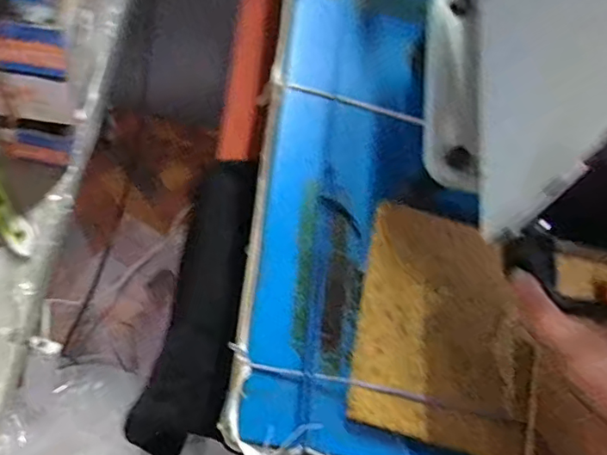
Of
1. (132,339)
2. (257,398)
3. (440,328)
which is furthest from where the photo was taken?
(132,339)

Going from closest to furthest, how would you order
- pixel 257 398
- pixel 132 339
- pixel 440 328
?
1. pixel 257 398
2. pixel 440 328
3. pixel 132 339

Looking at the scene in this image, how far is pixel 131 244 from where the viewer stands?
145.5cm

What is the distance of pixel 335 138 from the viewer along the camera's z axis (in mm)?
509

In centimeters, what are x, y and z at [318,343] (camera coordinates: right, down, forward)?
(0.9, 9.3, 43.4)

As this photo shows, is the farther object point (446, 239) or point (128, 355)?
point (128, 355)

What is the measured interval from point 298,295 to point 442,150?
15.8 centimetres

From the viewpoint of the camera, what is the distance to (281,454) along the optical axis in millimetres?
394

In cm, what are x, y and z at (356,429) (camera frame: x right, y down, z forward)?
(3.8, 15.5, 41.9)

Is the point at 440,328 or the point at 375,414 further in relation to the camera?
the point at 440,328

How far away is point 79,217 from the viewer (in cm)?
144.3

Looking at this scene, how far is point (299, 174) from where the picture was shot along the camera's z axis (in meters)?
0.487

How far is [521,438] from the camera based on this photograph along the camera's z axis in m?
0.445

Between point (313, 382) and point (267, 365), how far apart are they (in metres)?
0.038

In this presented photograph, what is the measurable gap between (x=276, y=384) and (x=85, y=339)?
1.110 metres

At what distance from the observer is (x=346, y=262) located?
18.30 inches

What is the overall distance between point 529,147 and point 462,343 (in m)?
0.162

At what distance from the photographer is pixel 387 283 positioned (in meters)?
0.462

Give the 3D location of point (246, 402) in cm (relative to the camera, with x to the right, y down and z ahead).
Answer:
(-4.4, 13.2, 39.9)

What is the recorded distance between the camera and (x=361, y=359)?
0.434 meters

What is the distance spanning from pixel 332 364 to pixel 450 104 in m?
0.227

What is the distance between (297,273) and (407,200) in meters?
0.118

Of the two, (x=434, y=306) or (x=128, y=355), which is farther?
(x=128, y=355)
